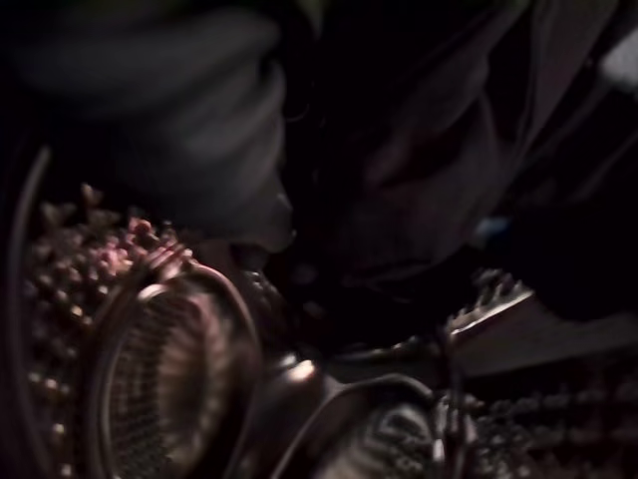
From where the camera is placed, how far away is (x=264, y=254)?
112 mm

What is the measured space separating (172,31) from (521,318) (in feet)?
0.50

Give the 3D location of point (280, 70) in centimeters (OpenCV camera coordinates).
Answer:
(-0.6, -4.2, 7.2)

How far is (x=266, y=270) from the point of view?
173 millimetres

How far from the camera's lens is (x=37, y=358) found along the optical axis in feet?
0.20

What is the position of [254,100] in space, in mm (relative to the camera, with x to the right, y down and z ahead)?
(-11, -34, 69)

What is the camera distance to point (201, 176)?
0.07 metres

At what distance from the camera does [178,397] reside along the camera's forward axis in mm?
99

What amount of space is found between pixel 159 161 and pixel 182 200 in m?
0.01

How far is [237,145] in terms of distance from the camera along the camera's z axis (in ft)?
0.24

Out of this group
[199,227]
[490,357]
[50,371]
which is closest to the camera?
[50,371]

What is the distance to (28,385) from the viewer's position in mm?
60

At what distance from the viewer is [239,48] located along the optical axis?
61 mm

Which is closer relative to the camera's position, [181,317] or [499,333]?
[181,317]

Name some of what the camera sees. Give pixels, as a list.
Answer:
- perforated drum wall [131,380]
